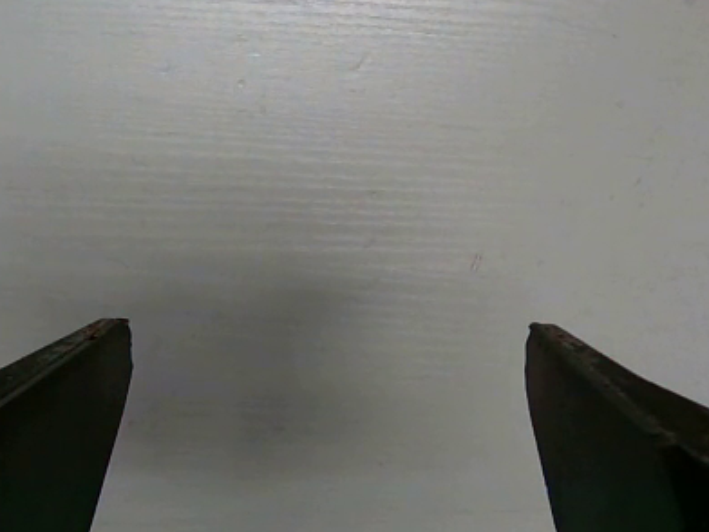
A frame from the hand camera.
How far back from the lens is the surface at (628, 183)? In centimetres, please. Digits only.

27.0

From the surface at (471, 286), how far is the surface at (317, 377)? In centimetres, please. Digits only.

6.8

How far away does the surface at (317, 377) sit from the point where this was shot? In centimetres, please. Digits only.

27.3

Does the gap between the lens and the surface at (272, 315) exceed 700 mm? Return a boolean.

False

